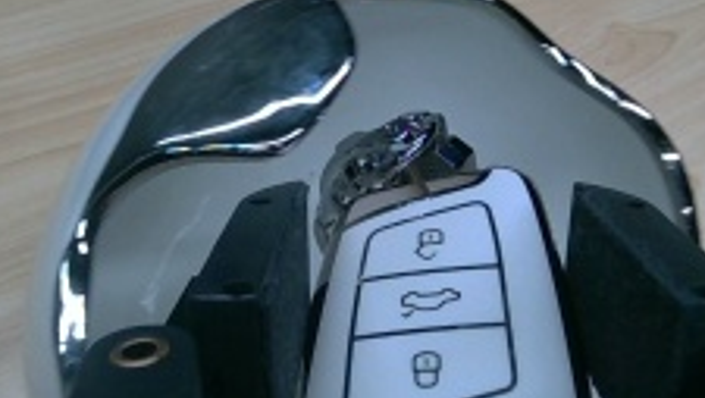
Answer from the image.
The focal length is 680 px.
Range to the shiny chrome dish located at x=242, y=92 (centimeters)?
Its depth is about 10.7 cm.
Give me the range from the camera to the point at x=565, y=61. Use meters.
The point at x=565, y=61 sits about 0.149 m away.
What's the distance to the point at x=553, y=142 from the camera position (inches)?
Close to 6.1 in.
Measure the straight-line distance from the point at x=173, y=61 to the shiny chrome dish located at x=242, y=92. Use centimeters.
Looks like 1.4 cm.
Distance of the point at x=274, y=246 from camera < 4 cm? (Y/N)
N.
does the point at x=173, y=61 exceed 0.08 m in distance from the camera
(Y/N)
Y.
